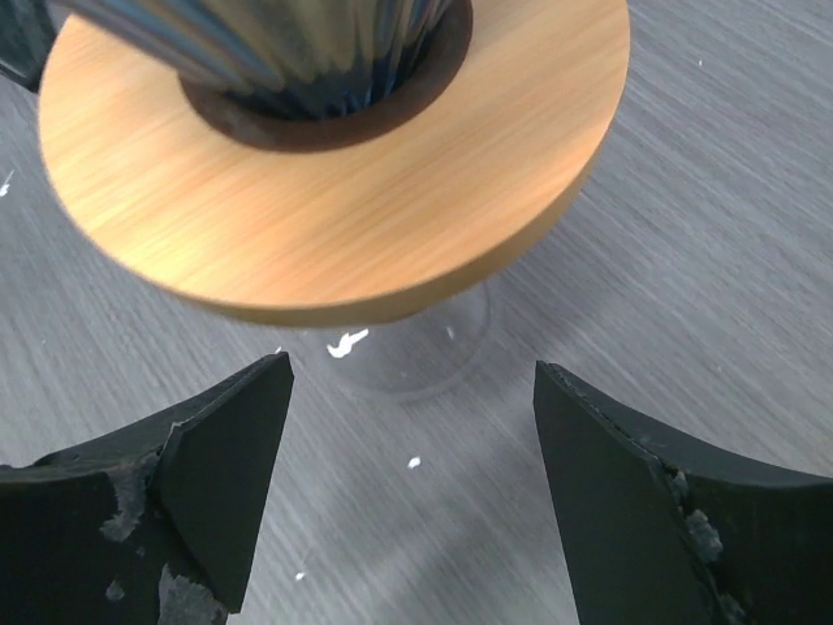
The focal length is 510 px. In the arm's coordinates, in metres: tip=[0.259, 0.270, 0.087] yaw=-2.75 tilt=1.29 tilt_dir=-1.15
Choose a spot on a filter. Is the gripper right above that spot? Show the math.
Filter: at (293, 59)
Going straight down, the gripper lands at: (408, 373)
Gap right in the image ≈ -0.006 m
Gap up in the image ≈ 0.020 m
Image right, in the arm's axes = (cos(yaw), sin(yaw)) = (cos(-2.75), sin(-2.75)) = (-0.924, -0.382)
Image up, in the arm's axes = (-sin(yaw), cos(yaw)) = (0.382, -0.924)
Move = gap right · image right + gap up · image up = -0.006 · (-0.924, -0.382) + 0.020 · (0.382, -0.924) = (0.013, -0.016) m
Goal = tip + move = (0.259, 0.270) + (0.013, -0.016) = (0.272, 0.254) m
Distance to move = √(0.013² + (-0.016)²) = 0.021 m
Lined up (within 0.02 m)? 0.021 ≥ 0.02, so no
